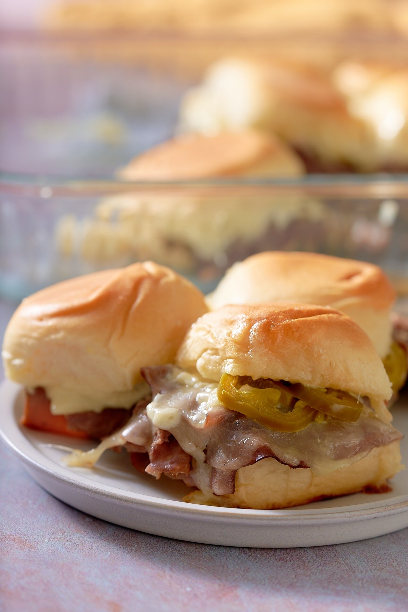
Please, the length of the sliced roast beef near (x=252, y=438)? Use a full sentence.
The longest side of the sliced roast beef near (x=252, y=438) is approximately 79 mm.
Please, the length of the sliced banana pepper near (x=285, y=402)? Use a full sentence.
The longest side of the sliced banana pepper near (x=285, y=402) is approximately 43 mm.
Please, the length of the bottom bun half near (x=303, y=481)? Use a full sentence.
The longest side of the bottom bun half near (x=303, y=481) is approximately 65 mm.
